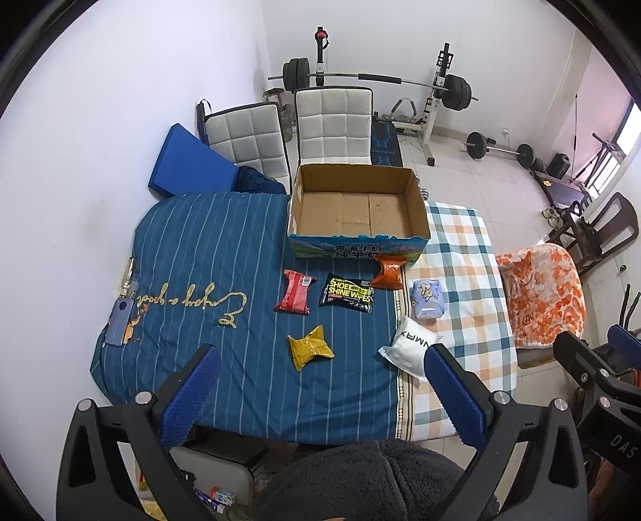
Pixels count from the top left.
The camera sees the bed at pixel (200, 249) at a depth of 62cm.
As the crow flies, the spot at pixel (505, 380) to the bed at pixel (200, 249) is 89cm.
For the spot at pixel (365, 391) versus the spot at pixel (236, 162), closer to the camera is the spot at pixel (365, 391).
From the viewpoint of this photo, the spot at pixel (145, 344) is 50cm away.
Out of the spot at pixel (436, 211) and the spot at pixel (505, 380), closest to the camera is the spot at pixel (505, 380).
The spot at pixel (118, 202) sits 53cm from the camera.
